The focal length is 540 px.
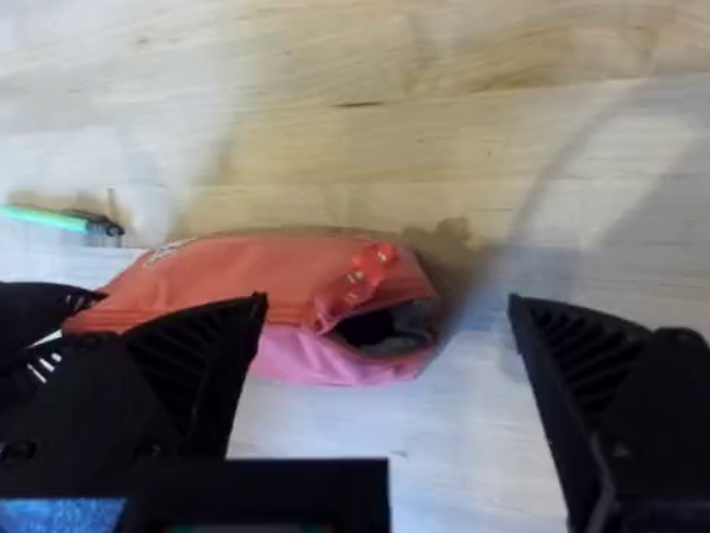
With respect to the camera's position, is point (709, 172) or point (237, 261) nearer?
point (709, 172)

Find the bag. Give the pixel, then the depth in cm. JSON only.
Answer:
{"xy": [258, 264], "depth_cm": 29.4}

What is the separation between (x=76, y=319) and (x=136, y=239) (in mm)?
119

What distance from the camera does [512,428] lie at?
29.9 centimetres

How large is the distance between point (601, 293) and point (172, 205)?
0.289 m

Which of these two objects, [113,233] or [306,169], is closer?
[306,169]

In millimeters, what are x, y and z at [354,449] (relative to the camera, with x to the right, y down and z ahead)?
(0, 118, 352)

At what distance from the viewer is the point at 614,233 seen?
10.19 inches

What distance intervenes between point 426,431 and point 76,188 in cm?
32.7

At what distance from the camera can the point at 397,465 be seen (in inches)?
13.32

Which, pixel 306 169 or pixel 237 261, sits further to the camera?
pixel 306 169

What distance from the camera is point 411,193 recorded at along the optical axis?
1.001 feet

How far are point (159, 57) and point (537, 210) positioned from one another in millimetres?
276

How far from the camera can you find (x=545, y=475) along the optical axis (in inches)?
11.59

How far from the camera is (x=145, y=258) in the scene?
1.140ft

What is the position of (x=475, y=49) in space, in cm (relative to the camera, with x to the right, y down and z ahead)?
(6.3, -11.3, 27.7)

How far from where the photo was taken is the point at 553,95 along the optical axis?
262 mm

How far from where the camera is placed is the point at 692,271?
245 mm
